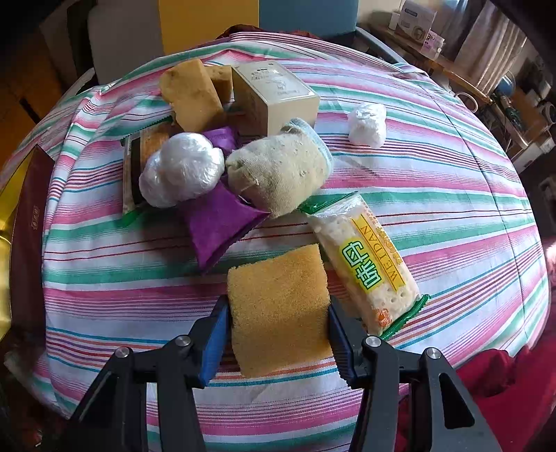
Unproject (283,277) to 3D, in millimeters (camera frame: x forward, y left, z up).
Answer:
(111, -3, -18)

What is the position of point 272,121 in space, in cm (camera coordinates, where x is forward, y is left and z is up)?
(15.8, 0.4, 10.2)

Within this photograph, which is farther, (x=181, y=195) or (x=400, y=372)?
(x=181, y=195)

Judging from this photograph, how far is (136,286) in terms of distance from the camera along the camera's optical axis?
133mm

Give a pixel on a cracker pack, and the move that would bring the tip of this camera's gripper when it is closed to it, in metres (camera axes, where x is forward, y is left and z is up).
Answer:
(364, 264), offset (-0.001, -0.055, 0.023)

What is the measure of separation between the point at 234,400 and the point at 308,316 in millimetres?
81

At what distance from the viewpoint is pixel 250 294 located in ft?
0.347

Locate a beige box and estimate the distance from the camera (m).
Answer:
(275, 97), 0.145 m

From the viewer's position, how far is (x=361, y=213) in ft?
0.470

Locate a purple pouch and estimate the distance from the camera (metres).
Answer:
[218,222], 0.124 metres

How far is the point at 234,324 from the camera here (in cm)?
9.9

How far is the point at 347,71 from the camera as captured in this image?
26.0 cm

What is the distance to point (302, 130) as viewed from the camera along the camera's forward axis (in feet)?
0.452

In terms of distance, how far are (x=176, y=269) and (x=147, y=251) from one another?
0.031m

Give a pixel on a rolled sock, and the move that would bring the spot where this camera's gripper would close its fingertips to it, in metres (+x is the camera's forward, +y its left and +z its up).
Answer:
(281, 170), offset (-0.005, -0.002, 0.080)

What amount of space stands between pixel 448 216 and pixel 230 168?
0.217m

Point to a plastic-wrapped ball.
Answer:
(180,170)

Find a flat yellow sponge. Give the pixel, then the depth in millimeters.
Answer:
(278, 309), 102 millimeters

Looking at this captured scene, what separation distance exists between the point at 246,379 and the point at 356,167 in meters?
0.198

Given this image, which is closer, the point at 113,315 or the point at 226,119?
the point at 113,315

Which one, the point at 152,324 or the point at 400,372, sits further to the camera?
the point at 152,324

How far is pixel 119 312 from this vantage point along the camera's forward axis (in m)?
0.124

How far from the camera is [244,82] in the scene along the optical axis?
6.23 inches
